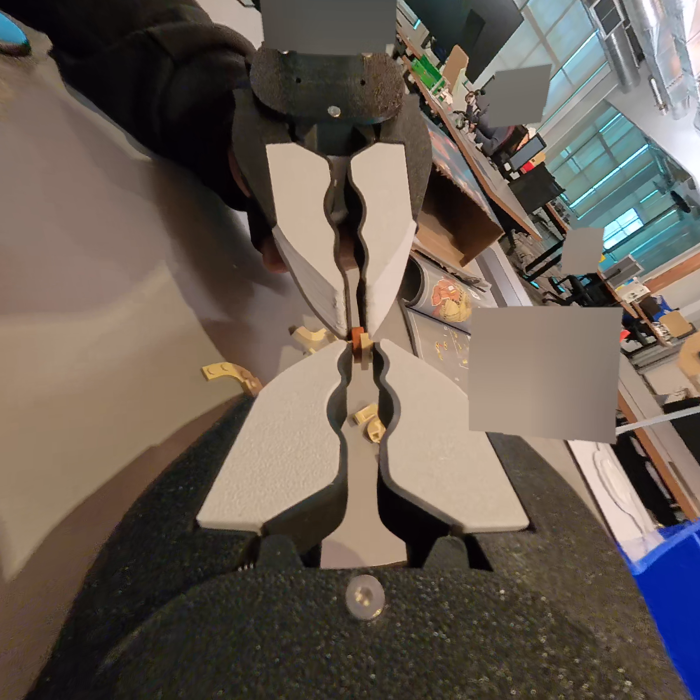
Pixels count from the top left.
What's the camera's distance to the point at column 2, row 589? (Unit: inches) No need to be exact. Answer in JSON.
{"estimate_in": 4}
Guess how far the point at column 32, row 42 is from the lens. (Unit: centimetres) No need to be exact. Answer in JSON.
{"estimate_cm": 144}
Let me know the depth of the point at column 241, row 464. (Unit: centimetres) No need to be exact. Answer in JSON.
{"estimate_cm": 7}
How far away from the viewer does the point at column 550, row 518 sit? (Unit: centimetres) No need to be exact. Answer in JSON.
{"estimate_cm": 6}
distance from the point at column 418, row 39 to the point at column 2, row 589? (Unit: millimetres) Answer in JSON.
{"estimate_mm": 6464}
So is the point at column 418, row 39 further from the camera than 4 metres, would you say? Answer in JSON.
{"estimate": true}
